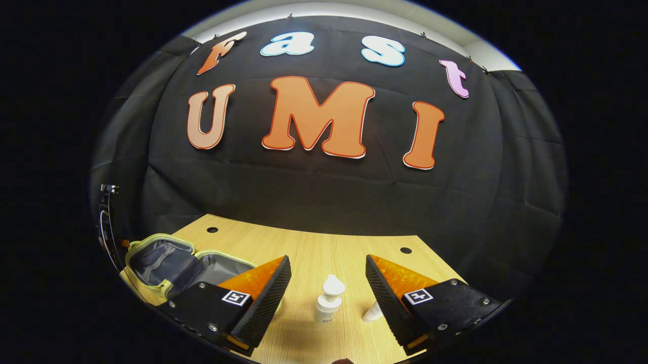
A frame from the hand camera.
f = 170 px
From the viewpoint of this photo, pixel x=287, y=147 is 54.7 centimetres away.
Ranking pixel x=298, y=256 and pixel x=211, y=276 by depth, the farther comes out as pixel x=298, y=256.
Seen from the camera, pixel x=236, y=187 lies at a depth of 60.1 centimetres.
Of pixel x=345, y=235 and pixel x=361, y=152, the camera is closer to pixel x=361, y=152.
